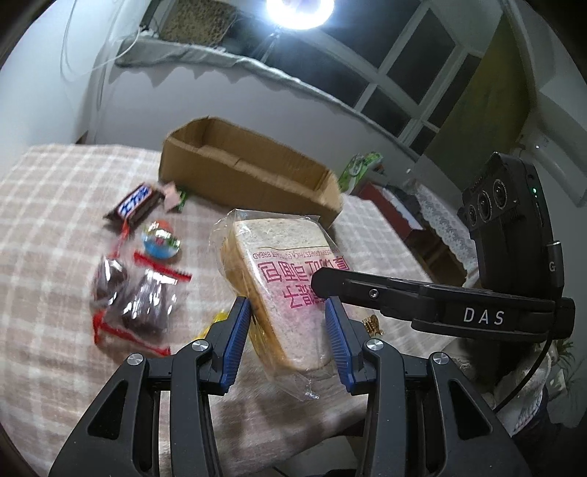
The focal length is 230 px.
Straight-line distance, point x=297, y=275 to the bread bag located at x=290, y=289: 1 centimetre.
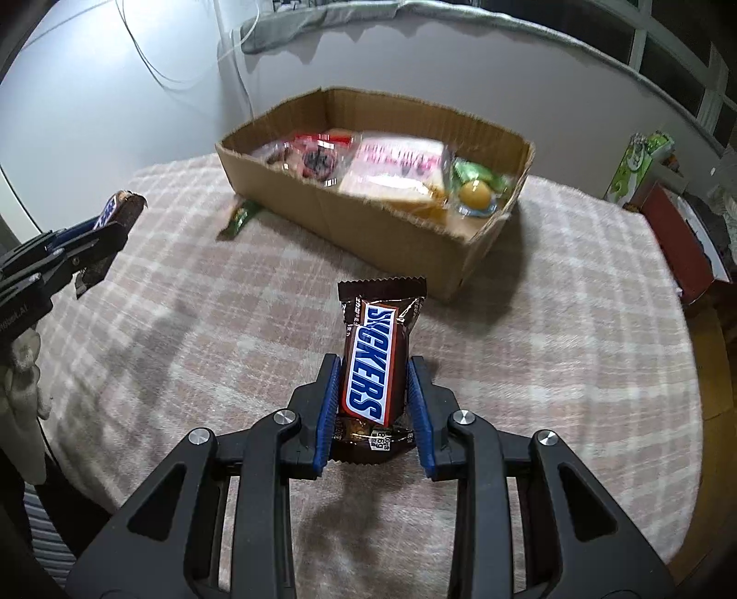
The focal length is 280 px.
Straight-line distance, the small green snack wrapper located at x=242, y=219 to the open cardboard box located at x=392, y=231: 16 centimetres.
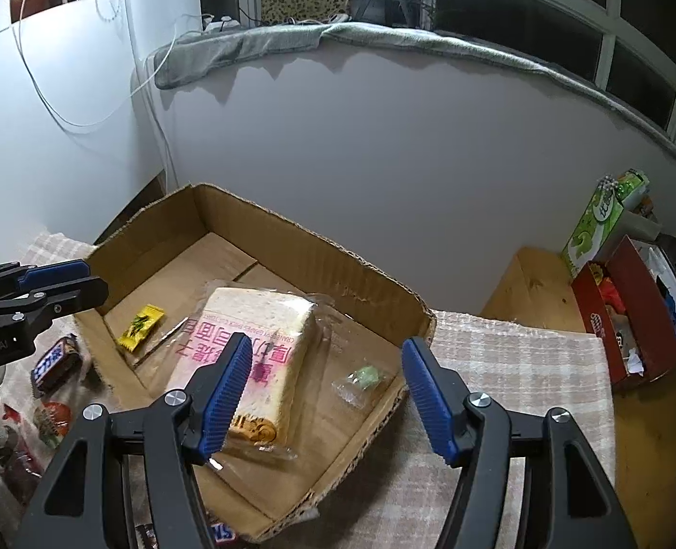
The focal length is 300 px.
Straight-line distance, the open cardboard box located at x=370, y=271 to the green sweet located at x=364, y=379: 8 centimetres.
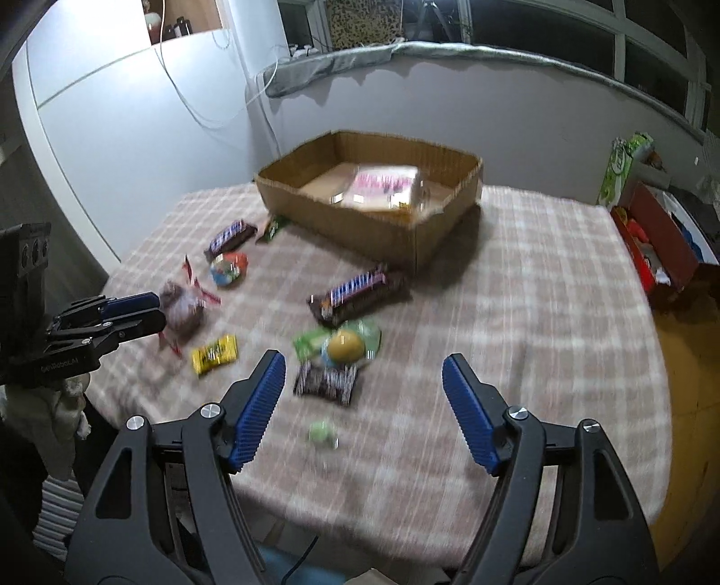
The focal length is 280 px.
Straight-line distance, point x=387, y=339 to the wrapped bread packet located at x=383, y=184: 18 centimetres.
